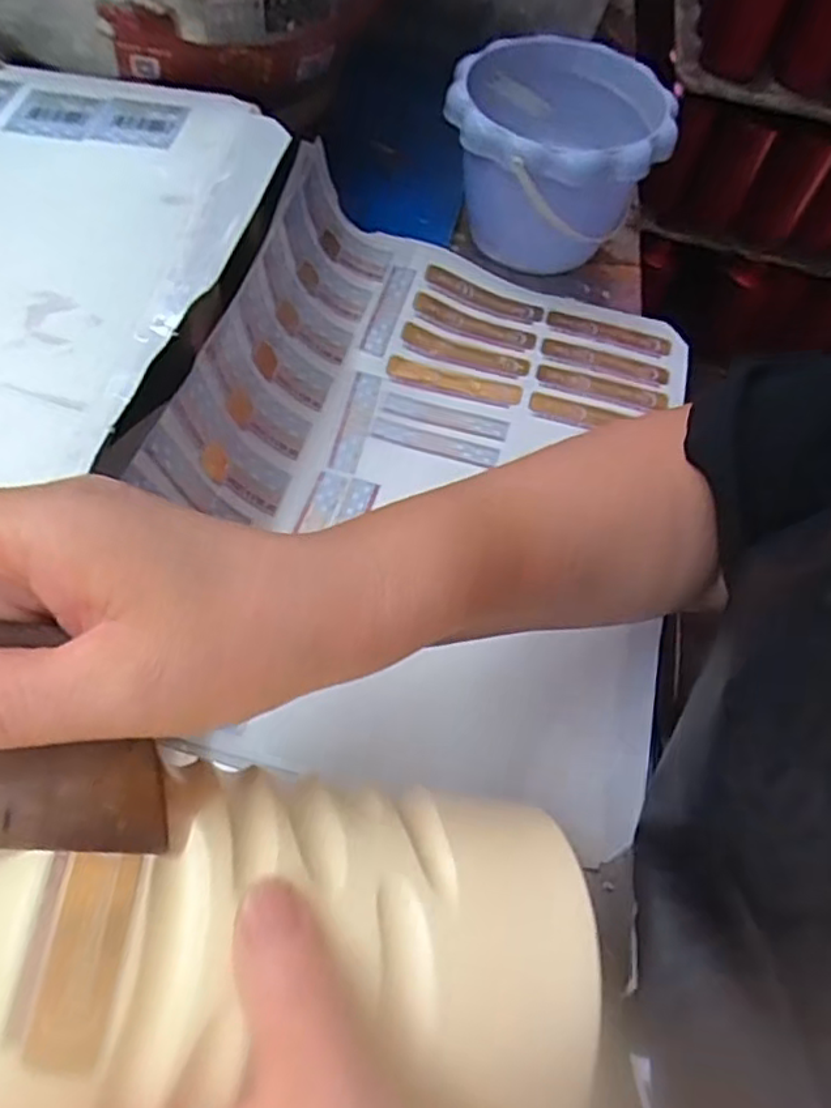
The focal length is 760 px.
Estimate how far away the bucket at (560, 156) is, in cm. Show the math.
Edges: (557, 35), (557, 275)
Actual size ≈ 18.2 cm
Apparent size = 275 - 35 = 240 px
Depth = focal length × actual size / apparent size = 760 × 18.2 / 240 = 57.6 cm
